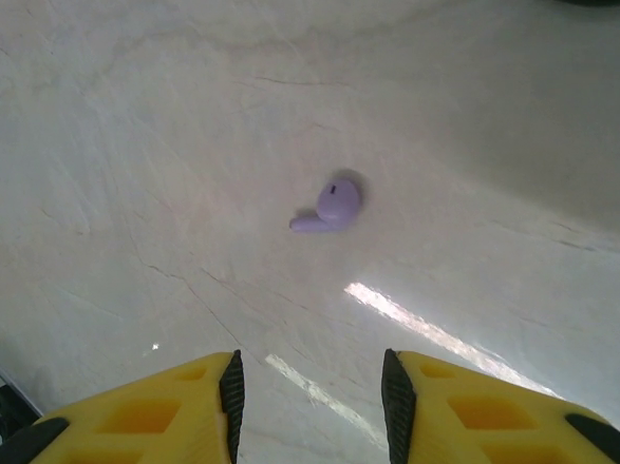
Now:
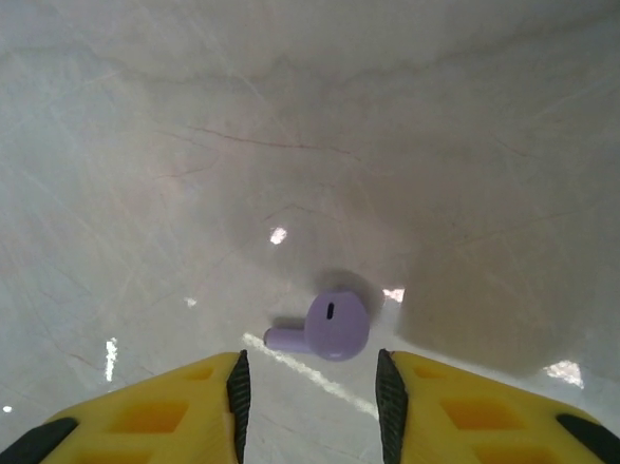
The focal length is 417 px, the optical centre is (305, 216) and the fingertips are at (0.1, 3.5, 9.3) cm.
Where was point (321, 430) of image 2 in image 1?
[326, 303]
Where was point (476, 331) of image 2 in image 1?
[428, 202]
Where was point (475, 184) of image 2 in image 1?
[423, 98]
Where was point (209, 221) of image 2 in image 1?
[260, 143]
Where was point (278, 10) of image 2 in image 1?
out of view
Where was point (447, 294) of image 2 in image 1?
[409, 177]
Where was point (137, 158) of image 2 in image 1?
[217, 102]
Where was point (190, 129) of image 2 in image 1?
[253, 78]
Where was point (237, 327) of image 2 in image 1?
[272, 221]
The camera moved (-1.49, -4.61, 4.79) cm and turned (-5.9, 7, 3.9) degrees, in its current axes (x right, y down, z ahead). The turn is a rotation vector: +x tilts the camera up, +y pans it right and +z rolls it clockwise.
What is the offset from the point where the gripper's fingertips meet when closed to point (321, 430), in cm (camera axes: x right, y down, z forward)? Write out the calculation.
Match in image 1: (326, 303)
Lens distortion: small
With the camera's turn undone = (326, 303) rotated by (5.9, -7, -3.9) degrees = (279, 259)
Shift in y = 259 − 430 = -171 px
Pixels from centre = 259 − 216 = 43 px
Depth = (focal length × move down − pixels from centre × move ahead) ÷ shift = (417 × (-4.61) − 43 × 4.79) ÷ (-171) = (-1922.37 − 205.97) ÷ (-171) = -2128.34 ÷ (-171) = 12.4 cm
Right of the camera = (x − centre x) × depth ÷ focal length = (321 − 305) × 12.4 ÷ 417 = 0.5 cm
Down from the camera = (y − centre y) × depth ÷ focal length = (430 − 216) × 12.4 ÷ 417 = 6.4 cm
From the fingertips = (right, down, depth) − fingertips = (0.5, 6.4, 12.4) − (0.1, 3.5, 9.3) = (0.4, 2.9, 3.1) cm
Between the fingers? no
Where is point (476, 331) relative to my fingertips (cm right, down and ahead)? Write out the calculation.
Match in image 1: (428, 202)
Lens distortion: small
With the camera's turn undone = (428, 202) rotated by (5.9, -7, -3.9) degrees = (373, 153)
Shift in y = 153 − 331 = -178 px
Pixels from centre = 153 − 216 = -63 px
Depth = (focal length × move down − pixels from centre × move ahead) ÷ shift = (417 × (-4.61) − (-63) × 4.79) ÷ (-178) = (-1922.37 − (-301.77)) ÷ (-178) = -1620.6 ÷ (-178) = 9.1 cm
Right of the camera = (x − centre x) × depth ÷ focal length = (476 − 305) × 9.1 ÷ 417 = 3.7 cm
Down from the camera = (y − centre y) × depth ÷ focal length = (331 − 216) × 9.1 ÷ 417 = 2.5 cm
From the fingertips = (right, down, depth) − fingertips = (3.7, 2.5, 9.1) − (0.1, 3.5, 9.3) = (3.6, -1.0, -0.2) cm
Between the fingers? maybe
